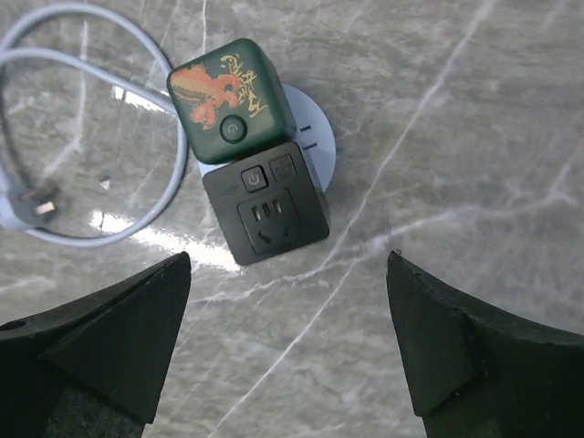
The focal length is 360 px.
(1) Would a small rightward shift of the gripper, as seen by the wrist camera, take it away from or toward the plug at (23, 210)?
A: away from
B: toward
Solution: A
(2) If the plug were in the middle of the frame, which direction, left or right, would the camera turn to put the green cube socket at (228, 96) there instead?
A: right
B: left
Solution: A
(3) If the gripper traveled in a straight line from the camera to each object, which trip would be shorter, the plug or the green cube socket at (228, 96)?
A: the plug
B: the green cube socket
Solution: B
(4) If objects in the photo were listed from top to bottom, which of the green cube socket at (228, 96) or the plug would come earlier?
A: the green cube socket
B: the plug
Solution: A
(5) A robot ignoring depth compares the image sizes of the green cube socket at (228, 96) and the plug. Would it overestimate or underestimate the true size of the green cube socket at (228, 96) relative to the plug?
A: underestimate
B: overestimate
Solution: B
